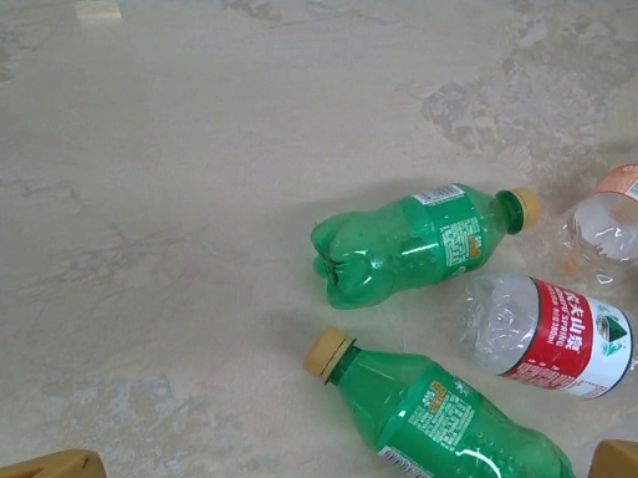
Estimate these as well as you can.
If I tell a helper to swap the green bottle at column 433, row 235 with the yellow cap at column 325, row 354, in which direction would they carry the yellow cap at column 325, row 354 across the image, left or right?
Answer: right
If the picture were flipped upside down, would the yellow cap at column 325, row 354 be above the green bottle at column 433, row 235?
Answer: yes
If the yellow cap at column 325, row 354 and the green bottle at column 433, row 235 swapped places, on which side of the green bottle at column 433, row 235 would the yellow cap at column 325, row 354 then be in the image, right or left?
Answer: right
